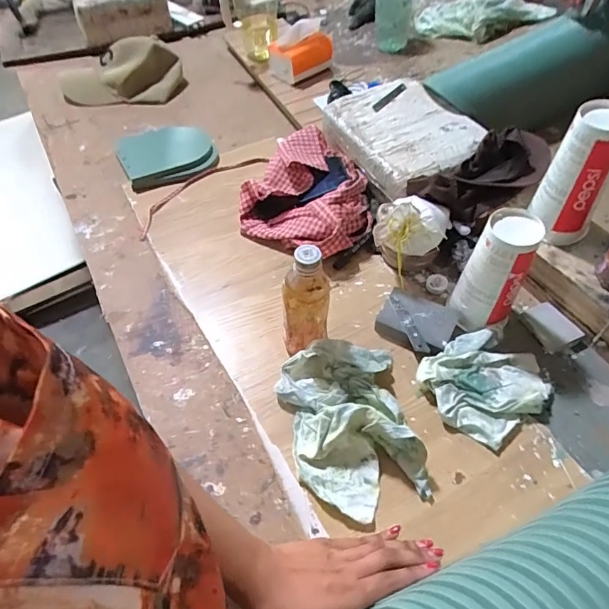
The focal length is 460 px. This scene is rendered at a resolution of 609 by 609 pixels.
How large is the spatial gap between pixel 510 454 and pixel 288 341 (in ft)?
0.972

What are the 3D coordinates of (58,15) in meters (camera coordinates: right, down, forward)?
(-0.713, -0.839, 1.324)

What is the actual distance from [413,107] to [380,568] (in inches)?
28.50

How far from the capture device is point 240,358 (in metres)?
0.615

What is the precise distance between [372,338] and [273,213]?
28.7cm

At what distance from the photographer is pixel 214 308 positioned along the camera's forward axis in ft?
2.201

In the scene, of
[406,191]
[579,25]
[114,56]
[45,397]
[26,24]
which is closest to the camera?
[45,397]

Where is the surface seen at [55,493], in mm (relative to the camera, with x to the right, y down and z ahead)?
(-87, 66, 160)

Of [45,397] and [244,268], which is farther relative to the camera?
[244,268]

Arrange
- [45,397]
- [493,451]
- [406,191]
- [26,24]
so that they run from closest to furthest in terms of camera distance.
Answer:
[45,397]
[493,451]
[406,191]
[26,24]

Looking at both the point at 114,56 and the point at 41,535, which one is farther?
the point at 114,56

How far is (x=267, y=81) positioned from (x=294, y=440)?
0.857m

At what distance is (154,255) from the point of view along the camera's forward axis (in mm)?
749

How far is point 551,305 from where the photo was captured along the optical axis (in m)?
0.648

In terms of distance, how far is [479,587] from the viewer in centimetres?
33.9

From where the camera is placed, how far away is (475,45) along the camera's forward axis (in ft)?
3.631

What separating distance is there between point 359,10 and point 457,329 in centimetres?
95.3

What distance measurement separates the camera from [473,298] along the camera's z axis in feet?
1.947

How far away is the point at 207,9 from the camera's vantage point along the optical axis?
50.47 inches

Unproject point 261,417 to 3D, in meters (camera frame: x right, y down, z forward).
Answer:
(-0.053, 0.139, 0.563)

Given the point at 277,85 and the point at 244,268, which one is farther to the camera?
the point at 277,85

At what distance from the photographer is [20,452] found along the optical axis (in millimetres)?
145

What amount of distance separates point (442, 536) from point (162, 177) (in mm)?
746
